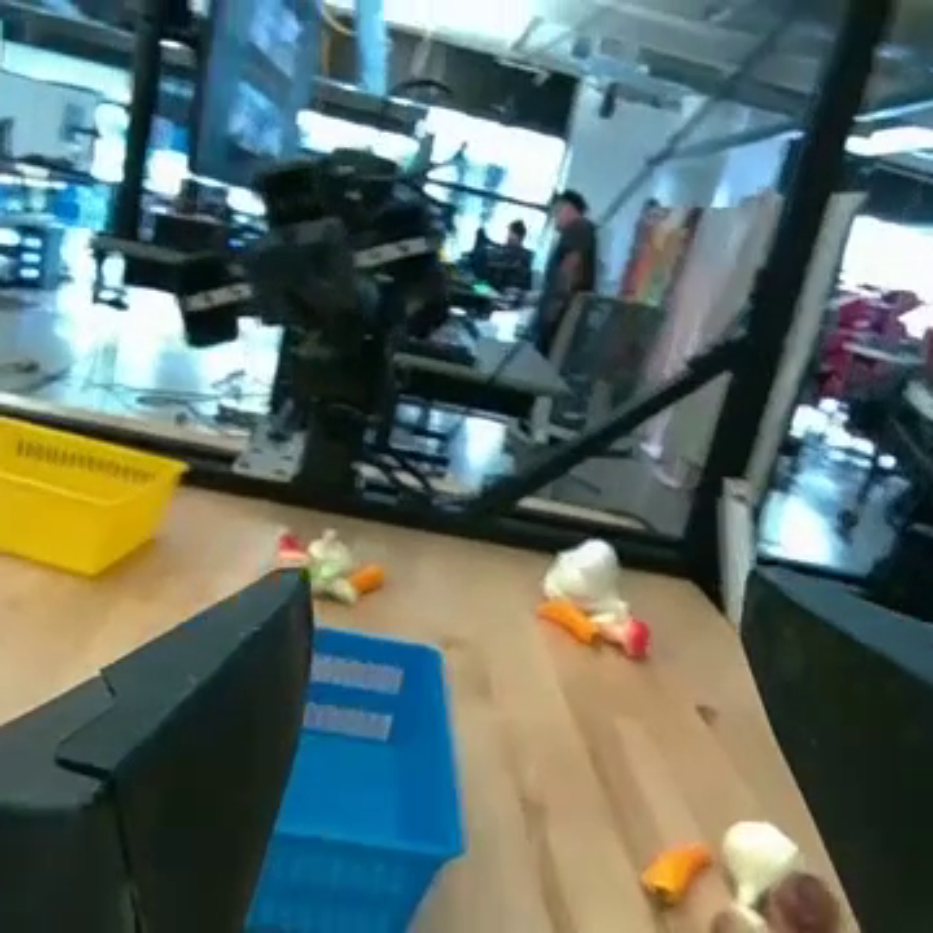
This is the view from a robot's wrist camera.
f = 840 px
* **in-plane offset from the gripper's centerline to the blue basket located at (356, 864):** left 4.4 cm / down 16.8 cm
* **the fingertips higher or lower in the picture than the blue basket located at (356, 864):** higher
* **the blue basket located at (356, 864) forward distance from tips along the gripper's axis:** 12.7 cm
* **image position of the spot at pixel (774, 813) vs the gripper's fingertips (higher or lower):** lower
